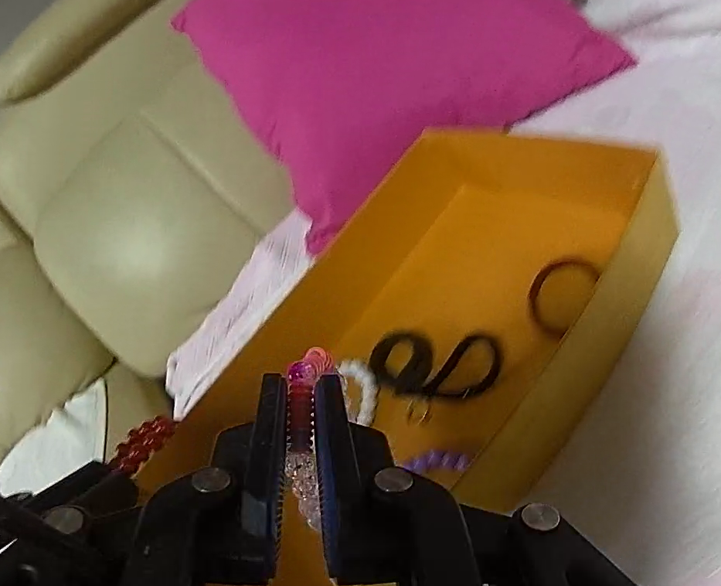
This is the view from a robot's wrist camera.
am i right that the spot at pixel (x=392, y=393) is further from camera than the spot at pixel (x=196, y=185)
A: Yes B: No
B
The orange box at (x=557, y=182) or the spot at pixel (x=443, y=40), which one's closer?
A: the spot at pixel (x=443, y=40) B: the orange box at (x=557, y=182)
B
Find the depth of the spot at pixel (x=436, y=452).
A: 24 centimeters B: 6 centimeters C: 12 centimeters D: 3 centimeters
A
